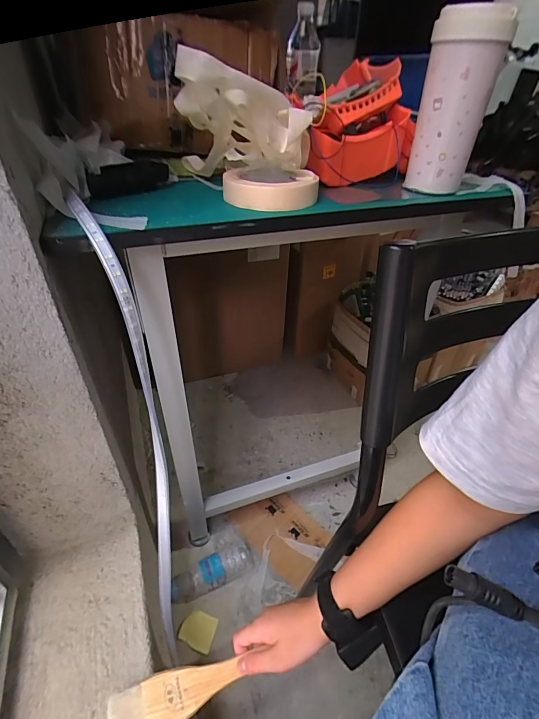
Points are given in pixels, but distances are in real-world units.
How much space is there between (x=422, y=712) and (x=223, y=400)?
1077 mm

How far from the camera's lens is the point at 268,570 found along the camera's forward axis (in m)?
0.802

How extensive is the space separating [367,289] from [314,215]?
74.7 cm

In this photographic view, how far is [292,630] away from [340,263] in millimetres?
1018

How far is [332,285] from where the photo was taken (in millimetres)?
1269

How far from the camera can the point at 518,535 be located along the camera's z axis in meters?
0.274

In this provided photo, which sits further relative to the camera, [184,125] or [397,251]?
[184,125]

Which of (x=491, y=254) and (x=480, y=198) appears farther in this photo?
(x=480, y=198)

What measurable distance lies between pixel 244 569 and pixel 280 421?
446 millimetres

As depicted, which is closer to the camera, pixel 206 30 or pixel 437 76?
pixel 437 76

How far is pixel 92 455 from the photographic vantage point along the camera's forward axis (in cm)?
46.2

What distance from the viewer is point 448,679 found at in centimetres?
18.6

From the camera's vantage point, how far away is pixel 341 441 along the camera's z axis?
1080 mm

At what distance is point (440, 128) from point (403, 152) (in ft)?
0.282

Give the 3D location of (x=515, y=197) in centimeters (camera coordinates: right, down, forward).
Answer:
(32.9, -21.7, 49.4)

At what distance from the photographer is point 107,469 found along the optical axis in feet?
1.597

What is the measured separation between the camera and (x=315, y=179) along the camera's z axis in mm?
428

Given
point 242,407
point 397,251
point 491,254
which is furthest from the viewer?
point 242,407

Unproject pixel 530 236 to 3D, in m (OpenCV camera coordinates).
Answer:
(0.243, -0.115, 0.344)

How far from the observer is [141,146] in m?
0.584

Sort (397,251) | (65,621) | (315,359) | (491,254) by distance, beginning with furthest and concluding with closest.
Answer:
1. (315,359)
2. (65,621)
3. (491,254)
4. (397,251)

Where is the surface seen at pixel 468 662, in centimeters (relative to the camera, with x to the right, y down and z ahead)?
(10.1, 15.3, 18.7)

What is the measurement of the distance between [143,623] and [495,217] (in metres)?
0.703
